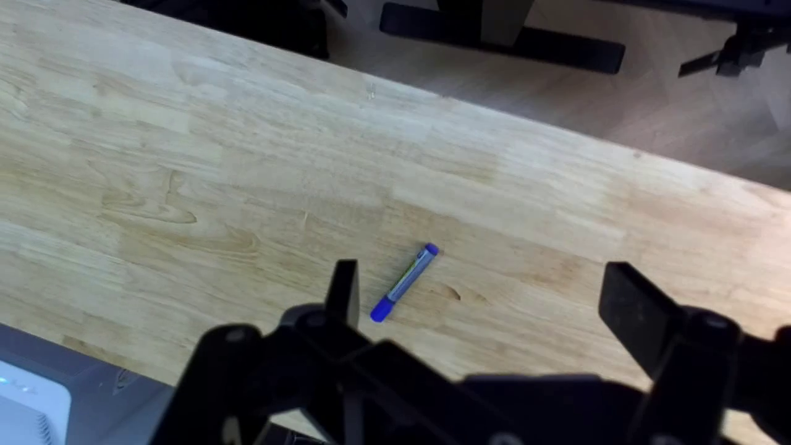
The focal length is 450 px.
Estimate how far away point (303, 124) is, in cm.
57.2
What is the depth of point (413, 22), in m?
1.35
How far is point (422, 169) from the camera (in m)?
0.56
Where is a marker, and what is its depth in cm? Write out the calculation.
Pixel: (404, 282)
Endpoints: (373, 320), (434, 245)
Size in the image = sqrt((434 - 373)^2 + (320 - 245)^2) = 97 px
Actual size ≈ 12.9 cm
Distance = focal length * actual size / size in the image = 450 * 12.9 / 97 = 59.8 cm
